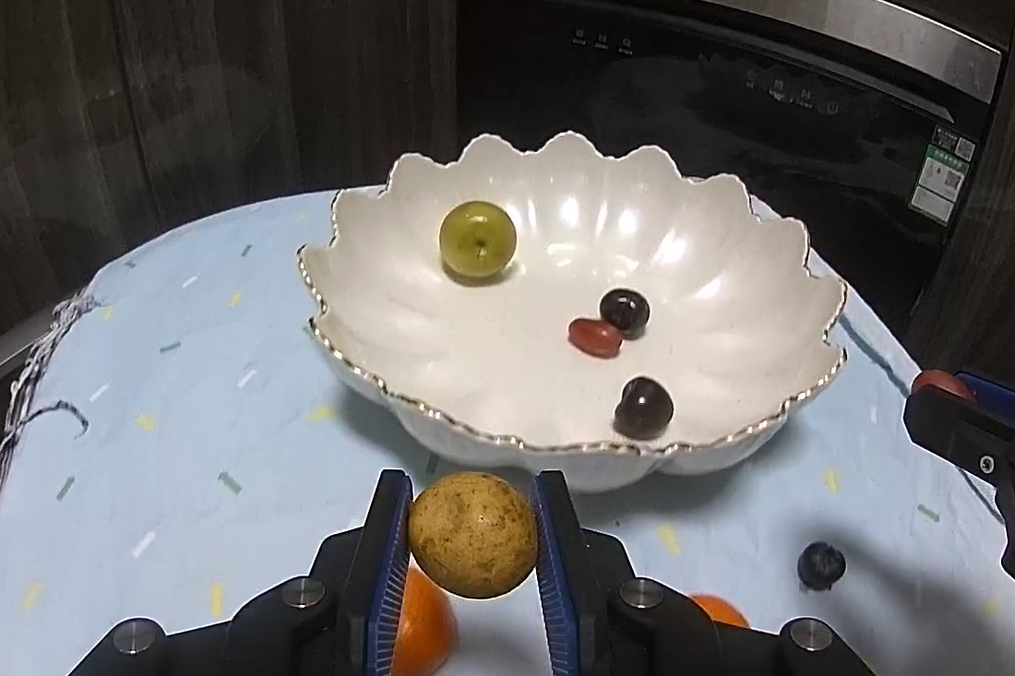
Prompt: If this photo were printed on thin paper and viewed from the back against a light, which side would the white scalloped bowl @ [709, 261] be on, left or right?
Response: left

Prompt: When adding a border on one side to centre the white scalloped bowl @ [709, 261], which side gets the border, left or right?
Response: right

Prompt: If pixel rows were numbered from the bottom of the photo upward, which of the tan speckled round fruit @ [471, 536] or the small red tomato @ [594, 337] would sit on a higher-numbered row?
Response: the small red tomato

